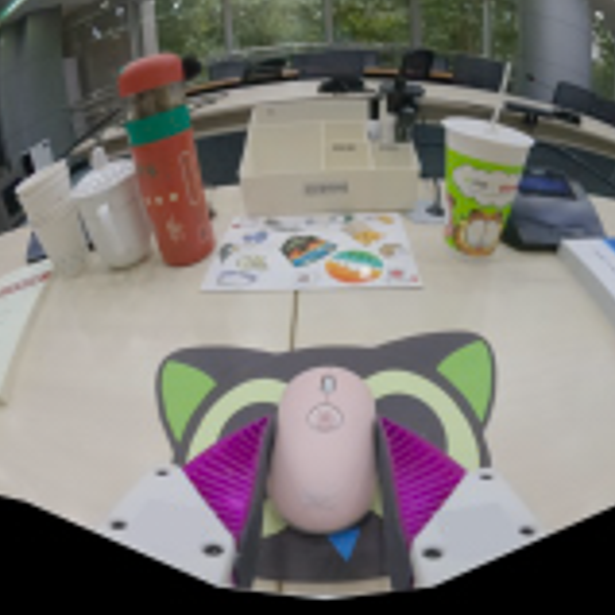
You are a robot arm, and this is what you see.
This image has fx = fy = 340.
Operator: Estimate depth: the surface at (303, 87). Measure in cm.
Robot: around 156.6 centimeters
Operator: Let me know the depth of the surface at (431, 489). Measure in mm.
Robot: around 97 millimeters
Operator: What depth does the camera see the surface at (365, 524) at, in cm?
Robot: around 15.5 centimeters
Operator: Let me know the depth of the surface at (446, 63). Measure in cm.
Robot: around 349.7 centimeters
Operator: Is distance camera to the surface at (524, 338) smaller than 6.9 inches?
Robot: no
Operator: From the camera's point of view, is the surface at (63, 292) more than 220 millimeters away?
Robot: yes
